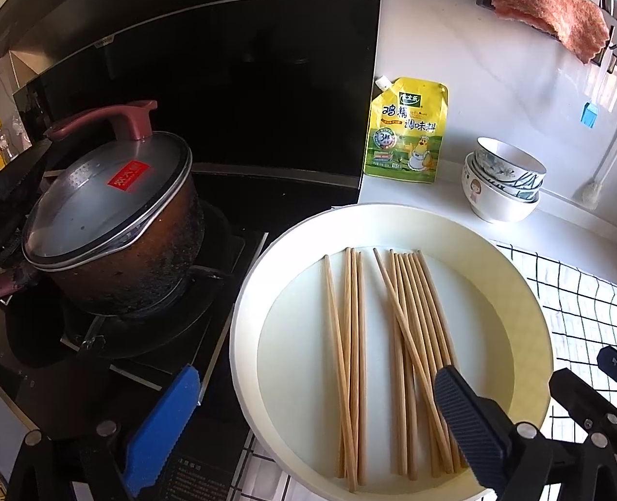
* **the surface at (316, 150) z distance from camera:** 0.441 m
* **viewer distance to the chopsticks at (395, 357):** 0.250 m
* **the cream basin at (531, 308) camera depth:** 0.232 m
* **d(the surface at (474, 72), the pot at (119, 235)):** 0.500 m
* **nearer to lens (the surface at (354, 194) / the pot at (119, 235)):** The pot at (119, 235)
